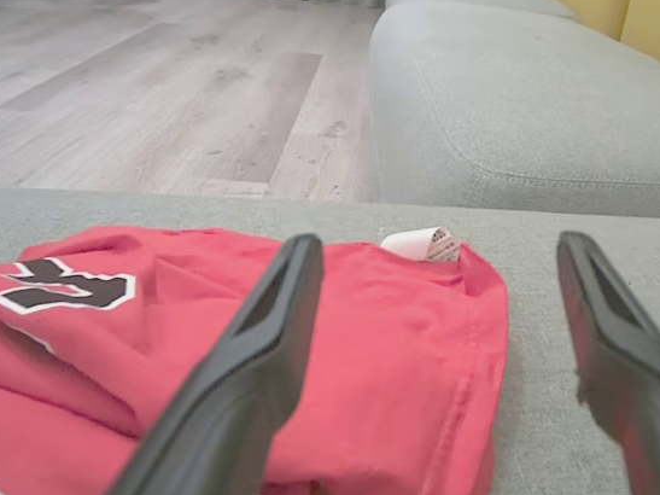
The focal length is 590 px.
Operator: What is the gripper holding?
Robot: The gripper doesn't appear to be holding anything; its fingers are open.
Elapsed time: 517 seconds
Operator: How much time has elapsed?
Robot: 517 seconds
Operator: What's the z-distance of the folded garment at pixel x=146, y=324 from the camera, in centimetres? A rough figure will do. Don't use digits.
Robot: twenty-two centimetres
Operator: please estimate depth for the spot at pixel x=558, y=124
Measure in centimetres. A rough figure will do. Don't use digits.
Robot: sixty-four centimetres
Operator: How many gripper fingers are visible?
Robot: Two gripper fingers are visible.
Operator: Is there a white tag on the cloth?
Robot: Yes, there is.
